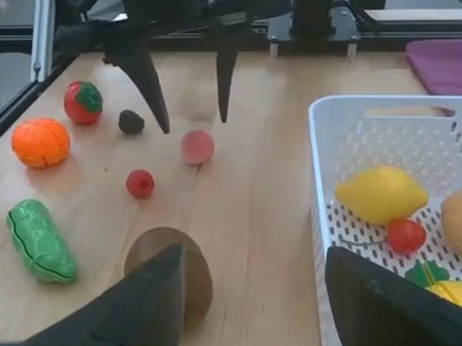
Q1. distance from camera to the lemon near (381, 193)? No need to be exact.
A1. 29 centimetres.

Q2. the lemon near (381, 193), width
No need to be exact.
A2. 5 centimetres.

